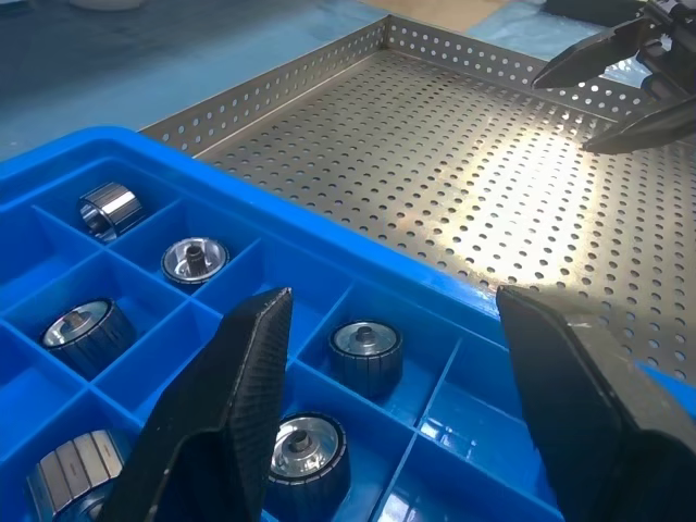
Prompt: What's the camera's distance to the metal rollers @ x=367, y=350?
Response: 0.19 m

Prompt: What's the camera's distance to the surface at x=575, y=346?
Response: 0.07 m

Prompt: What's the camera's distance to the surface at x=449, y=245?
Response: 0.30 m

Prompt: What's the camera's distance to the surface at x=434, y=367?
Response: 0.21 m

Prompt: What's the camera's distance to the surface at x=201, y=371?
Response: 0.07 m

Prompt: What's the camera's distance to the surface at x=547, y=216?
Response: 0.33 m

